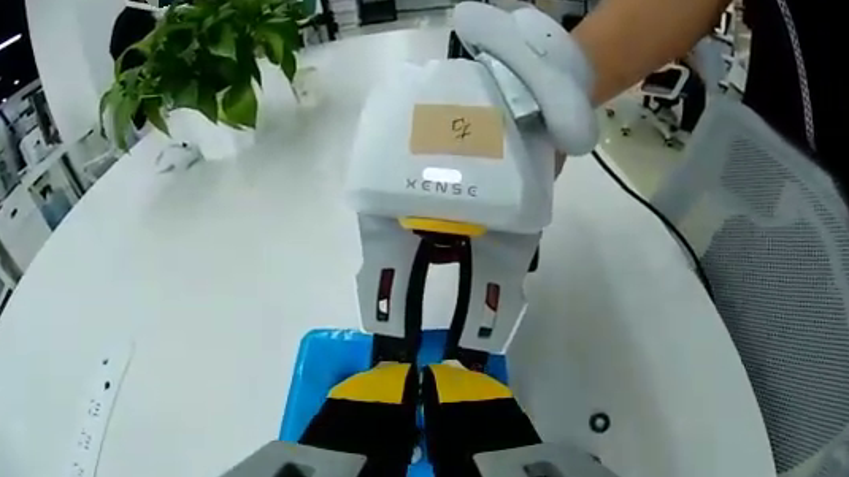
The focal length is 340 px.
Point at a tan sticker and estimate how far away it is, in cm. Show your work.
Location: (445, 129)
Edges: (412, 128), (502, 132)
Span in pixels = √((502 - 412)² + (132 - 128)²) = 90 px
Real span ≈ 2.6 cm
Depth = focal length × real span / span in pixels = 340 × 2.6 / 90 = 9.8 cm
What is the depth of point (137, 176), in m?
0.567
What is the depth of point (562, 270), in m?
0.274
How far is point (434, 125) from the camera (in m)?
0.094
